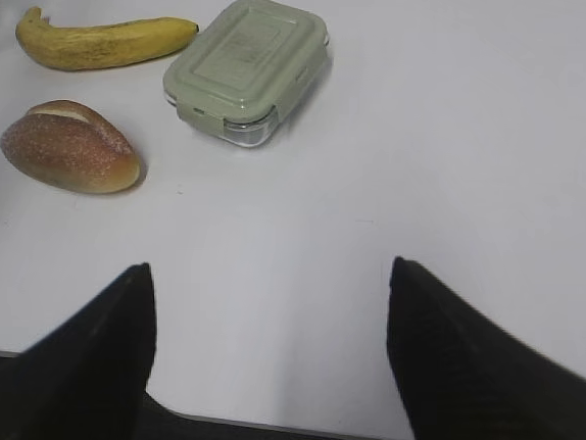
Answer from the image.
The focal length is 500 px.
(1) the move, not forward, that aims the claw at the banana at (102, 46)?
Solution: Left: 151 mm, up: 3 mm.
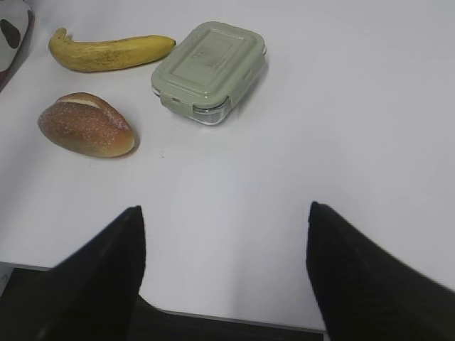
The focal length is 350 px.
(2) the move, not forward, that aims the claw at the banana at (112, 55)?
Solution: Left: 146 mm, up: 3 mm.
